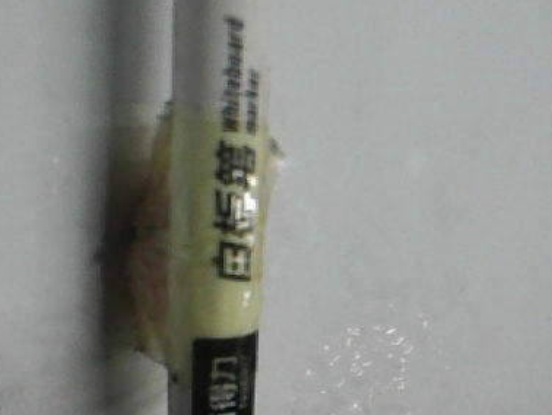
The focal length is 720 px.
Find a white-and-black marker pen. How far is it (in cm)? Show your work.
Location: (218, 329)
Edges: (169, 298), (260, 300)
Size in the image = √((260 − 169)² + (300 − 298)²) = 91 px
Physical size ≈ 1.5 cm
Distance = focal length × physical size / size in the image = 720 × 1.5 / 91 = 11.9 cm
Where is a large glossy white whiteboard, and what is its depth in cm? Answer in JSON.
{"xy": [492, 154], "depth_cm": 18.8}
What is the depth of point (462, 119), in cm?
17.6
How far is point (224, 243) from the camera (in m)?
0.111
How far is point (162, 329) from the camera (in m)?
0.121
